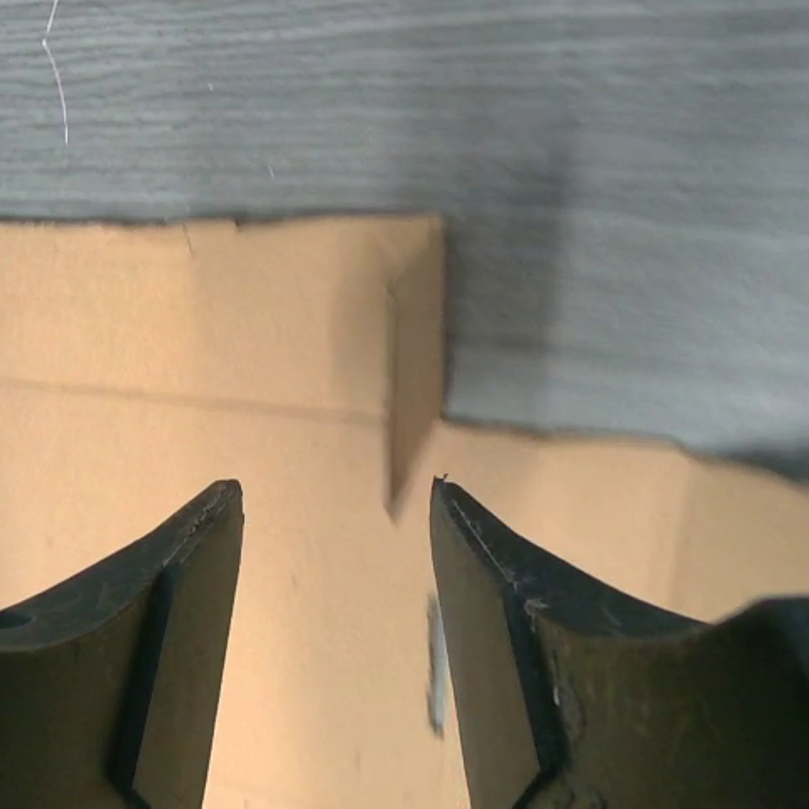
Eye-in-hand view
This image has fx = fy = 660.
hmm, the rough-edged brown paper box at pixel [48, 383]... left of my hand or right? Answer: left
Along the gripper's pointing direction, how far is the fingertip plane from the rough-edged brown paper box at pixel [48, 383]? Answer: 0.085 meters
